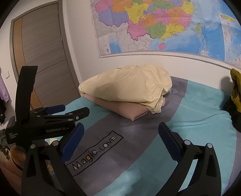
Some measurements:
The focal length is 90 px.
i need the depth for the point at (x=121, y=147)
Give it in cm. 19.3
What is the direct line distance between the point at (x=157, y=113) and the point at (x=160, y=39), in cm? 37.5
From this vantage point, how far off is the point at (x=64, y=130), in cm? 10.4
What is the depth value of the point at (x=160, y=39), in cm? 36.3
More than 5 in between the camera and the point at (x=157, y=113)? yep
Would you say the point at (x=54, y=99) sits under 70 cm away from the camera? nope
